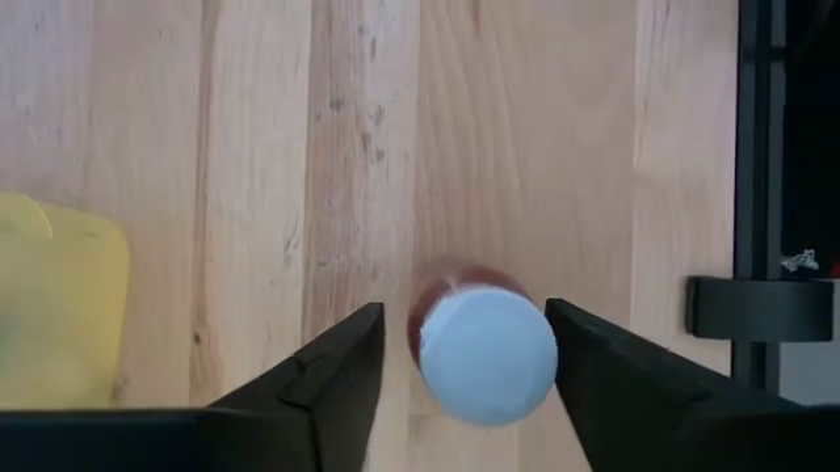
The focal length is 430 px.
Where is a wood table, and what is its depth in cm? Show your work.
Location: (264, 157)
Opposite edges: (127, 236), (731, 236)
Size in pixels = 731 - 127 = 604 px
Real size ≈ 26.6 cm
Depth = focal length × real size / size in pixels = 430 × 26.6 / 604 = 18.9 cm
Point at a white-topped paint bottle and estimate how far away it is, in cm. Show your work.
Location: (486, 353)
Opposite edges: (430, 391), (530, 300)
Size in pixels = √((530 - 430)² + (391 - 300)²) = 135 px
Real size ≈ 2.9 cm
Depth = focal length × real size / size in pixels = 430 × 2.9 / 135 = 9.2 cm
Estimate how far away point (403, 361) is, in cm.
18.5
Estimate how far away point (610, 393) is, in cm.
7.6
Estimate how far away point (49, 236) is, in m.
0.183
